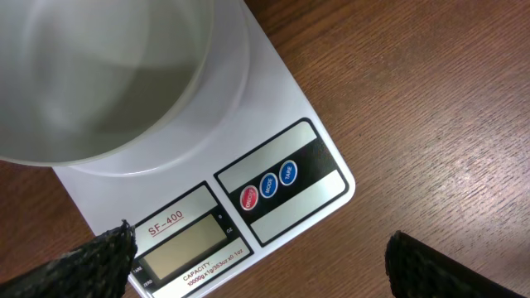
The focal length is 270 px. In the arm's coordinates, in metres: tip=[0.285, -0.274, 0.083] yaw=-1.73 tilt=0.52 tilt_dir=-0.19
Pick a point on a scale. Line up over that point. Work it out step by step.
Scale: at (225, 183)
Spot straight below the gripper: (262, 210)
Gap right in the image ≈ -0.022 m
Gap up in the image ≈ 0.018 m
Image right, in the arm's axes = (cos(yaw), sin(yaw)) = (cos(-1.73), sin(-1.73)) = (-0.159, -0.987)
Image up, in the arm's axes = (-sin(yaw), cos(yaw)) = (0.987, -0.159)
Move = gap right * image right + gap up * image up = -0.022 * (-0.159, -0.987) + 0.018 * (0.987, -0.159) = (0.021, 0.019) m
Target = tip + move = (0.285, -0.274) + (0.021, 0.019) = (0.306, -0.255) m
Length of the move = sqrt(0.021^2 + 0.019^2) = 0.028 m
Lined up already (within 0.02 m)? 0.028 >= 0.02, so no
